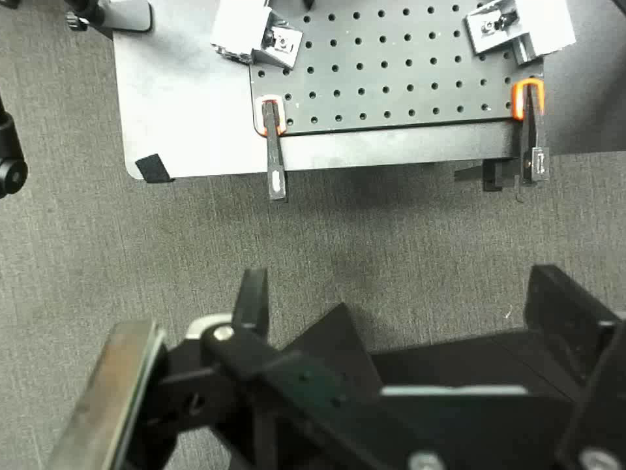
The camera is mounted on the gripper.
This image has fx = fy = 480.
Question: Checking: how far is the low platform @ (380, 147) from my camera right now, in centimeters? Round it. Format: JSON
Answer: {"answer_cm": 54}

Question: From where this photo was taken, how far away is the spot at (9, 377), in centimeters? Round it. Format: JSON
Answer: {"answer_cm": 134}

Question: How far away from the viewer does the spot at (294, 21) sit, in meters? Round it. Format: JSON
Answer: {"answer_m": 0.51}

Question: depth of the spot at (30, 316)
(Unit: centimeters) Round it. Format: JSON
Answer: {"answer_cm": 132}

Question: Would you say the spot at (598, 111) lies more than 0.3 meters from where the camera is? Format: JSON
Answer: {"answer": true}

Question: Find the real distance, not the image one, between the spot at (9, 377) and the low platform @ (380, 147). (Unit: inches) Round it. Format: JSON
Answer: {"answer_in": 52}

